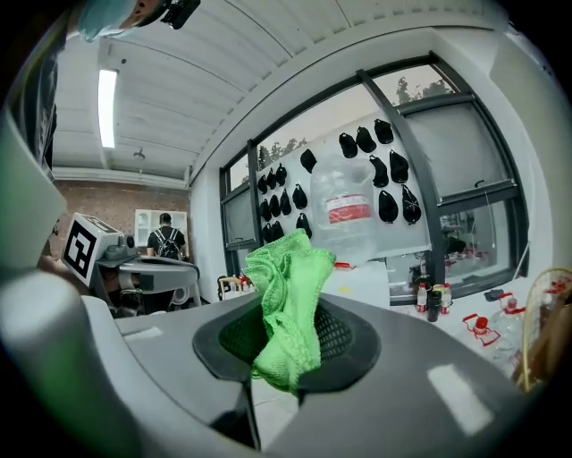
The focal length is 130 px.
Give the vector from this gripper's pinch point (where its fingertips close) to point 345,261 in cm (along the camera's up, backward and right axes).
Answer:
(-9.5, -40.8, 24.0)

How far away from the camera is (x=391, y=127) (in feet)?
2.595

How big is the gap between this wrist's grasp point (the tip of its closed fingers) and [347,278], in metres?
0.451

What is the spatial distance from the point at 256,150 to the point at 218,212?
122.6cm

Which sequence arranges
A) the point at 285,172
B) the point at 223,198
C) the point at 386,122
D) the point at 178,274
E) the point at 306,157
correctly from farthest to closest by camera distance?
the point at 223,198
the point at 285,172
the point at 306,157
the point at 386,122
the point at 178,274

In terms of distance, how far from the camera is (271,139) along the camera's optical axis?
5.510 ft

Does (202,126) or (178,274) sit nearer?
(178,274)

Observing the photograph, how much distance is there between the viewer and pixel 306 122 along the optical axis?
4.416ft

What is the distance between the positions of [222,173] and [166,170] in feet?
4.605

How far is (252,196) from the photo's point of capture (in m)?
1.695

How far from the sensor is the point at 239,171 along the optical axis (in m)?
2.106

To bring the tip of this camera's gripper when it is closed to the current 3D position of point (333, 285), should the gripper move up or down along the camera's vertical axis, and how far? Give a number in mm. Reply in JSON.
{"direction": "down", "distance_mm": 180}

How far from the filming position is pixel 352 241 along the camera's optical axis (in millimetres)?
483

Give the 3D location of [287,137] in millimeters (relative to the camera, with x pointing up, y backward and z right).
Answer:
(1096, -1508, -9)

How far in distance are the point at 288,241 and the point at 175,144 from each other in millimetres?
2865

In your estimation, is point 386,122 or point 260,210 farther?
point 260,210

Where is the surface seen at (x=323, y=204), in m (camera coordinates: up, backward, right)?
(0.090, -0.563, 0.150)

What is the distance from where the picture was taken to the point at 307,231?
1.273 m

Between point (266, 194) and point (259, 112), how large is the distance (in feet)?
3.457

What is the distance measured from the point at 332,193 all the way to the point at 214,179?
7.959 ft

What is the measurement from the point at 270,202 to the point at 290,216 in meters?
0.319

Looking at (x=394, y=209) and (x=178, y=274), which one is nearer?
(x=178, y=274)

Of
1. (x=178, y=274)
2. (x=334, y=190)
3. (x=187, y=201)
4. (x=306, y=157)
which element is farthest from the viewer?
(x=187, y=201)

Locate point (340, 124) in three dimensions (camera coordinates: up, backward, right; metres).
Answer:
(0.986, -1.094, 0.518)

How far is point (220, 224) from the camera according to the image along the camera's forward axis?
220.2 cm

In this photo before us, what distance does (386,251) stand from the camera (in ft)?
2.963

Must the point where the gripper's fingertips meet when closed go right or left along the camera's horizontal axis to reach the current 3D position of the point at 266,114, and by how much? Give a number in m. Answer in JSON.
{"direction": "left", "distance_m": 0.262}
